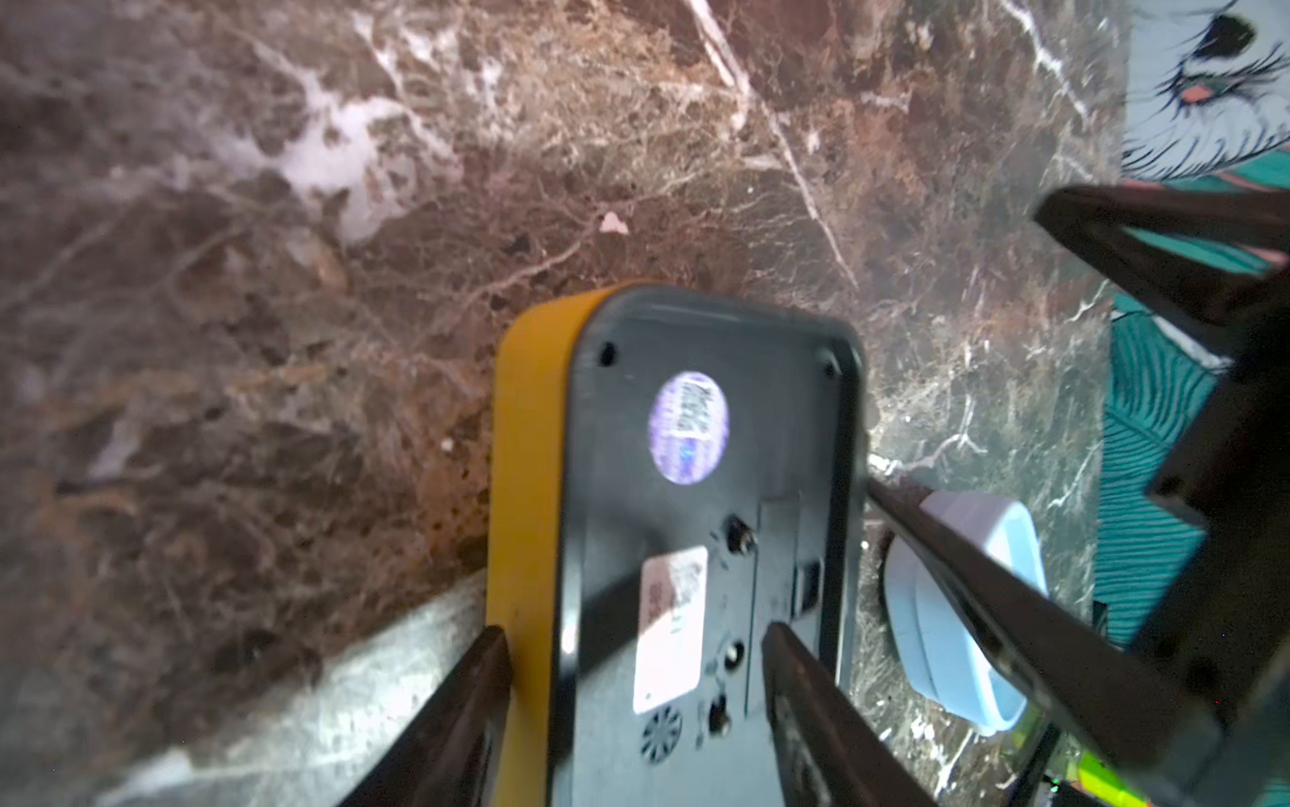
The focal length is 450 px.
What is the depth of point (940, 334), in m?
0.25
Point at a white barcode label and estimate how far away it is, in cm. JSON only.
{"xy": [674, 575], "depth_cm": 10.1}
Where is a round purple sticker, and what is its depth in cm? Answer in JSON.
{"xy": [687, 415], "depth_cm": 10.0}
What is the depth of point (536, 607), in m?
0.08
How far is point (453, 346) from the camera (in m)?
0.10
